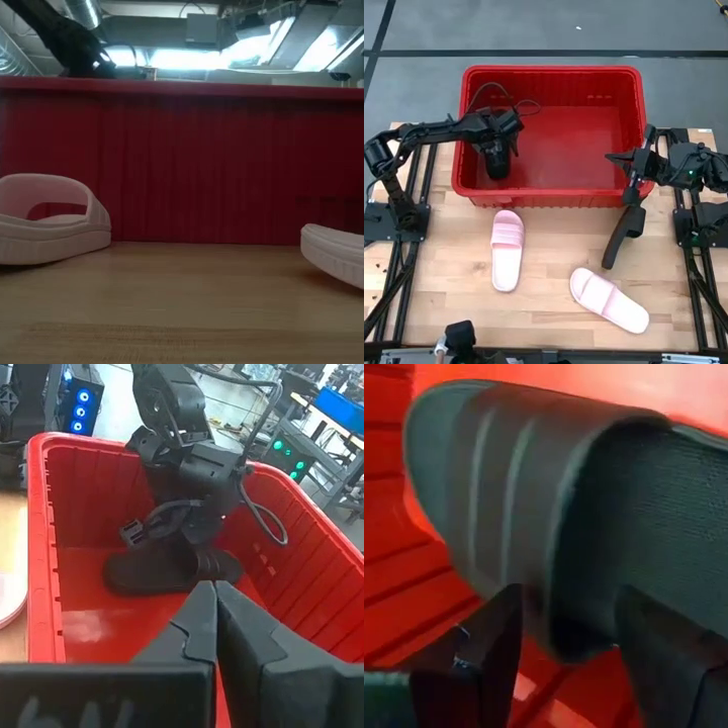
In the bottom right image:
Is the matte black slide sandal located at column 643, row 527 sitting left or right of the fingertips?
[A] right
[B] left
[A]
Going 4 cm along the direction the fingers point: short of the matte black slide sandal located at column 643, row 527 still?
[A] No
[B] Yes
[A]
